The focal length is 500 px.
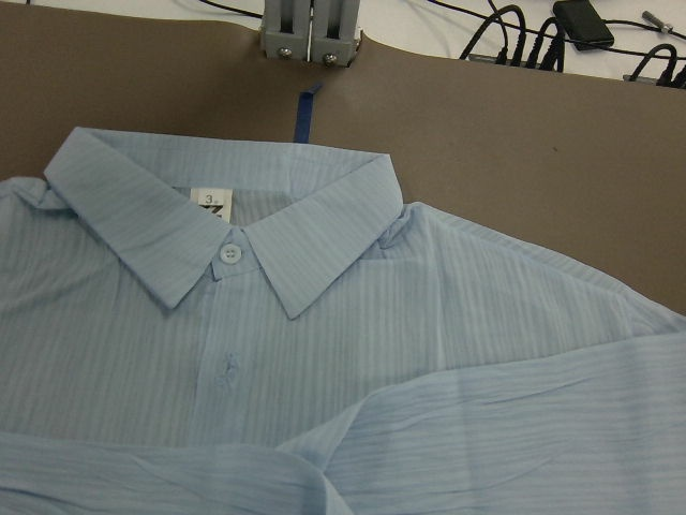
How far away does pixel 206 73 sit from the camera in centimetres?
35.2

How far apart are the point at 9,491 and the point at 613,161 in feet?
1.37

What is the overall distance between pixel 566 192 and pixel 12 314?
35.1 cm

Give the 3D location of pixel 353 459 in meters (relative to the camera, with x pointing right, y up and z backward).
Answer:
(0.004, -0.103, -0.251)

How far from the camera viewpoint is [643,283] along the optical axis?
12.69 inches

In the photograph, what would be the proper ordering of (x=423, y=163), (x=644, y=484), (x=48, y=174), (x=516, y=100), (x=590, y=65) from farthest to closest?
1. (x=590, y=65)
2. (x=516, y=100)
3. (x=423, y=163)
4. (x=48, y=174)
5. (x=644, y=484)

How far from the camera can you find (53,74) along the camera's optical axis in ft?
1.10

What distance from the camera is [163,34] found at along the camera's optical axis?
0.36 metres

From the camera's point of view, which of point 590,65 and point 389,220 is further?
point 590,65

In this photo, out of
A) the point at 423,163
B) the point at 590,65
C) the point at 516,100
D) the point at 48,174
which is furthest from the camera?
the point at 590,65

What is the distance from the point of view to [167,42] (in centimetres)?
36.1

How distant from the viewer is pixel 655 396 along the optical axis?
28.1cm

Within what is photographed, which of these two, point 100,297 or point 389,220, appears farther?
point 389,220

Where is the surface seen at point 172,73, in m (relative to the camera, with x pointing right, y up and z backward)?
(-0.121, 0.128, -0.349)

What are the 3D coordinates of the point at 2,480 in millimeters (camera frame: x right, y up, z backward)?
(-158, -104, -228)

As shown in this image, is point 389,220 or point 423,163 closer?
point 389,220

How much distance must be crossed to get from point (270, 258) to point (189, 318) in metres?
0.06

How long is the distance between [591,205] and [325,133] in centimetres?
19.1

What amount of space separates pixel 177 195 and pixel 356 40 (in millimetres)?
168

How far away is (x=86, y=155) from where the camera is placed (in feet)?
1.00

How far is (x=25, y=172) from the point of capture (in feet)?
0.99

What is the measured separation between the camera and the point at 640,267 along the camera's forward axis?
32.7cm

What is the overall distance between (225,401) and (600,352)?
0.713 ft
